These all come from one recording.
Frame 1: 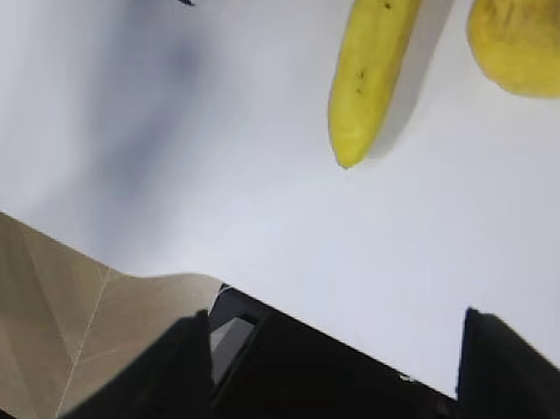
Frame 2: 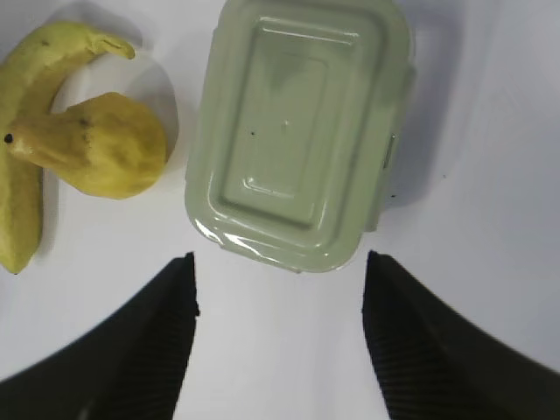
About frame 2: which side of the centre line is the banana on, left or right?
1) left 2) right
1)

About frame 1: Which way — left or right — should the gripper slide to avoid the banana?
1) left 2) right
1)

